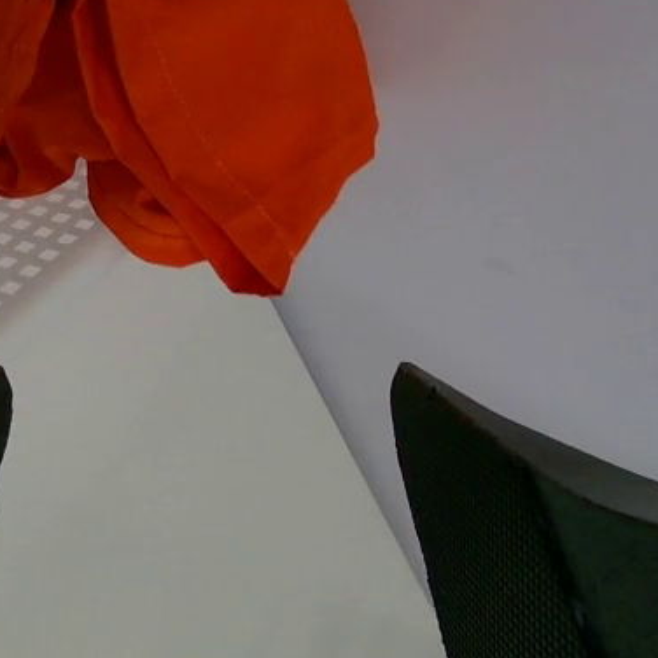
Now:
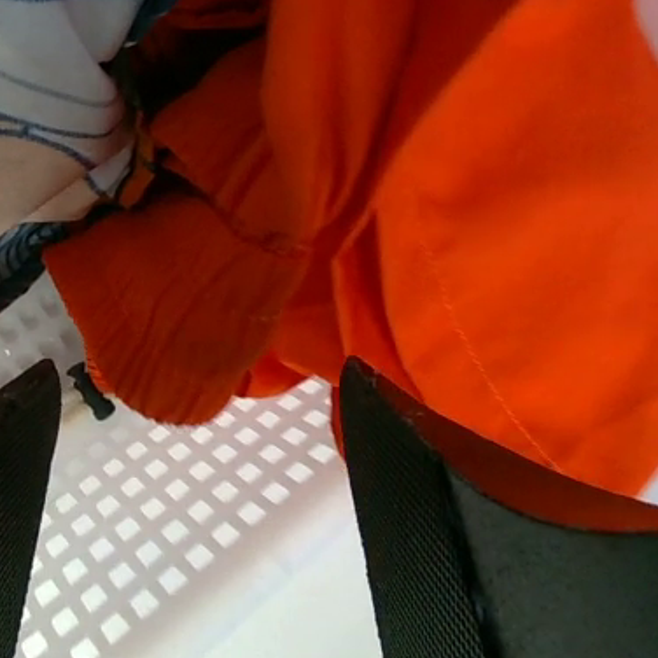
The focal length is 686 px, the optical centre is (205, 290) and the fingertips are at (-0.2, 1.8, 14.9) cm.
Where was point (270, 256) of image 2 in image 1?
out of view
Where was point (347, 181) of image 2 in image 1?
out of view
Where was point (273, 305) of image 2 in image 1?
[29, 37]
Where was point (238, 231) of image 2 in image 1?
out of view
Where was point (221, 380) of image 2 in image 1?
out of view
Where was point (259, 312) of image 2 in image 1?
[19, 41]
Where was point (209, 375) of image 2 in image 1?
out of view
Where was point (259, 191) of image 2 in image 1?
out of view
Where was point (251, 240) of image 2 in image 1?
out of view
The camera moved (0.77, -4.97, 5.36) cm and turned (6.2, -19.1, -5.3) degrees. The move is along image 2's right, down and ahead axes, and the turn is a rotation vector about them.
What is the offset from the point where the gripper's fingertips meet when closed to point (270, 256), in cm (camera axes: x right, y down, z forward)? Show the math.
Same point in image 1: out of view, so can't triangulate
Depth by eye ≈ 13.6 cm
Right of the camera = (x − centre x) × depth ÷ focal length = (270 − 205) × 13.6 ÷ 686 = 1.3 cm
Down from the camera = (y − centre y) × depth ÷ focal length = (256 − 290) × 13.6 ÷ 686 = -0.7 cm
Offset = (right, down, depth) − fingertips = (1.3, -0.7, 13.6) − (-0.2, 1.8, 14.9) = (1.5, -2.5, -1.3) cm
If I closed now, would that point be between the fingertips? no
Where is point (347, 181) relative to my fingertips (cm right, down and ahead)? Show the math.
Same point in image 1: out of view, so can't triangulate
Depth by eye ≈ 13.1 cm
Right of the camera = (x − centre x) × depth ÷ focal length = (347 − 205) × 13.1 ÷ 686 = 2.7 cm
Down from the camera = (y − centre y) × depth ÷ focal length = (181 − 290) × 13.1 ÷ 686 = -2.1 cm
Offset = (right, down, depth) − fingertips = (2.7, -2.1, 13.1) − (-0.2, 1.8, 14.9) = (2.9, -3.9, -1.8) cm
If I closed now, would that point be between the fingertips? no
